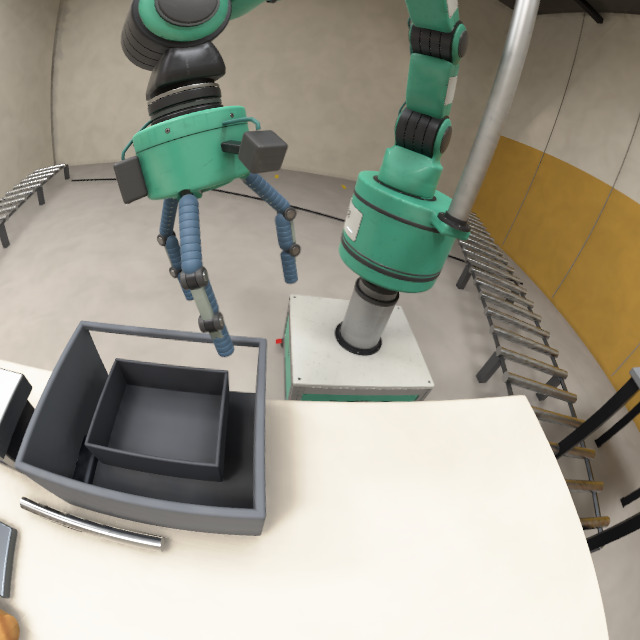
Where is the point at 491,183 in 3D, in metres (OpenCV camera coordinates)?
(2.668, -2.123, 3.826)

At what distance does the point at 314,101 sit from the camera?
350.4 centimetres

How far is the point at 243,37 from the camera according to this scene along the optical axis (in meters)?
2.714

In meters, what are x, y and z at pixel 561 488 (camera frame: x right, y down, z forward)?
(0.395, 0.276, 0.325)

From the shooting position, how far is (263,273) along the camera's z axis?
1.960 meters

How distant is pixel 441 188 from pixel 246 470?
536.5cm

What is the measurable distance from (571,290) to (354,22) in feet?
14.510

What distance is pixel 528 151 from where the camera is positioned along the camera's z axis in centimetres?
297.9

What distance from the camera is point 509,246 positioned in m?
3.528

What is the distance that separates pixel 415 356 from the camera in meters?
1.180

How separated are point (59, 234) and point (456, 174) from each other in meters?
5.543

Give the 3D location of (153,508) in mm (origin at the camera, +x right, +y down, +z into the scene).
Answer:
(-118, 133, 161)

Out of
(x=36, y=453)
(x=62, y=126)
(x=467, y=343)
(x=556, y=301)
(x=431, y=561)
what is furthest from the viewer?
(x=62, y=126)

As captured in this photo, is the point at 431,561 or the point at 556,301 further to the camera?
the point at 556,301

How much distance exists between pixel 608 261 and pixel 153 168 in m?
3.576

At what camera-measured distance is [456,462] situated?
35.2 cm

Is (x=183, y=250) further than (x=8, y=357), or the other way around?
(x=8, y=357)

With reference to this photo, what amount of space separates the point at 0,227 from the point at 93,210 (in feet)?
3.304

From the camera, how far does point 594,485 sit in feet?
2.712

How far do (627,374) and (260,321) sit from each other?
10.632ft

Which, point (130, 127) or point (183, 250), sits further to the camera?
point (130, 127)

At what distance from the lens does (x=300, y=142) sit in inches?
154.26

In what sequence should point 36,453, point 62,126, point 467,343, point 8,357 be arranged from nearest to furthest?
1. point 36,453
2. point 8,357
3. point 467,343
4. point 62,126
